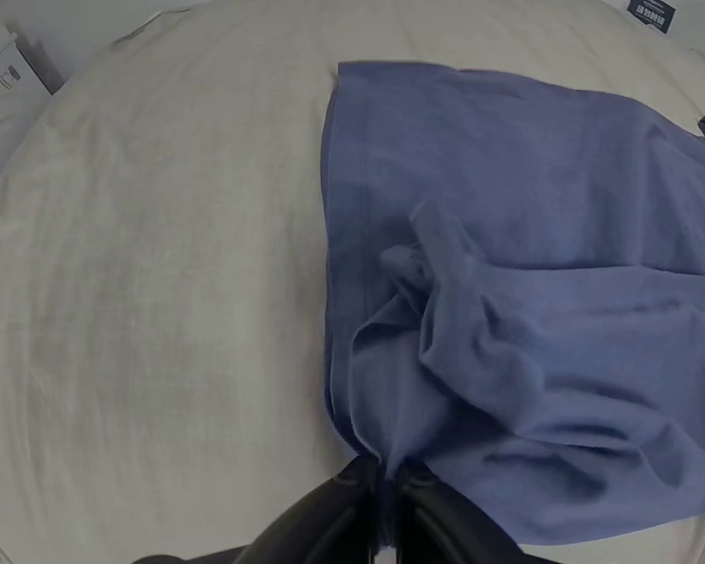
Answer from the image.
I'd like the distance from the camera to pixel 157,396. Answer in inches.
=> 5.7 inches
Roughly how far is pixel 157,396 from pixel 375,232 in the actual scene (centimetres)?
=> 14.7 centimetres
